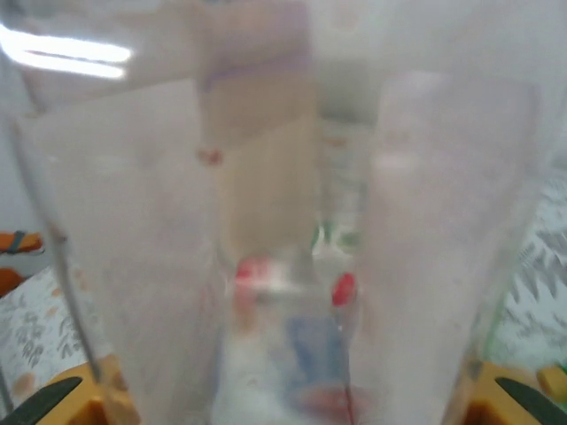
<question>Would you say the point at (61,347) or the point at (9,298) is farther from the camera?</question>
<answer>It would be the point at (9,298).</answer>
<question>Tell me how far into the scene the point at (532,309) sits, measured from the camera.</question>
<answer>The depth is 14.5 inches.</answer>
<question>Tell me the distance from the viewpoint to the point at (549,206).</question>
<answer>Approximately 17.9 inches.</answer>
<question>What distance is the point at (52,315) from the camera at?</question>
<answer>Roughly 20.2 inches from the viewpoint.</answer>
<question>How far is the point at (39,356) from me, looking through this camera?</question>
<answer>About 18.3 inches from the camera.</answer>
